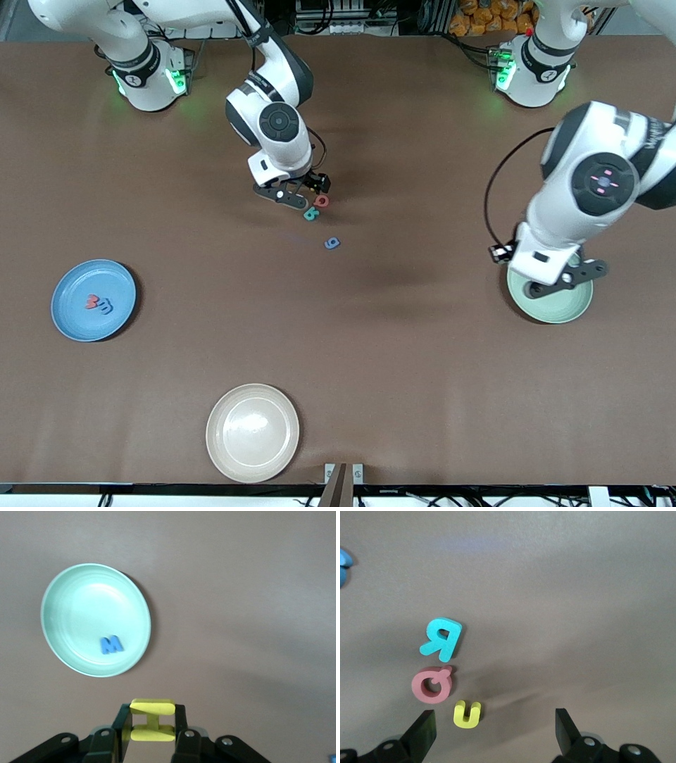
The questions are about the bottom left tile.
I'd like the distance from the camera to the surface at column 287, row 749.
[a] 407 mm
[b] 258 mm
a
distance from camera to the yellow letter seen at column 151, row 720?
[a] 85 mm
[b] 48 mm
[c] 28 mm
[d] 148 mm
d
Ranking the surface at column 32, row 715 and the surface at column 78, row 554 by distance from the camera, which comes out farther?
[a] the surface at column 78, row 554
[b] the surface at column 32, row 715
b
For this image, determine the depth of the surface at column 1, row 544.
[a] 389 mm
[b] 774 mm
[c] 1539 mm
a
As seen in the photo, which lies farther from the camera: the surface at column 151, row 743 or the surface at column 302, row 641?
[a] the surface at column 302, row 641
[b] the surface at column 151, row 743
b
